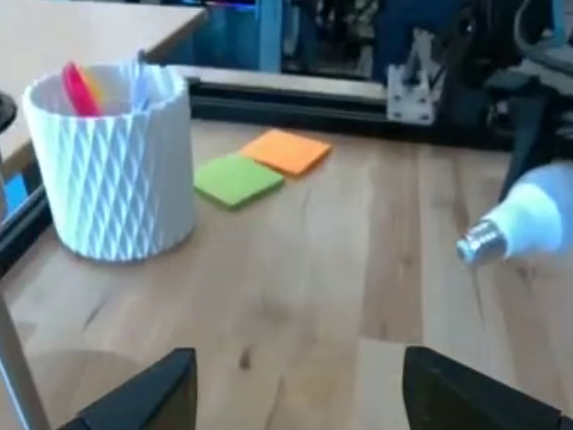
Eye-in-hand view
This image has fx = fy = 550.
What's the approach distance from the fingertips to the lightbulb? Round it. About 24 cm
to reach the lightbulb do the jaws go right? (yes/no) Yes
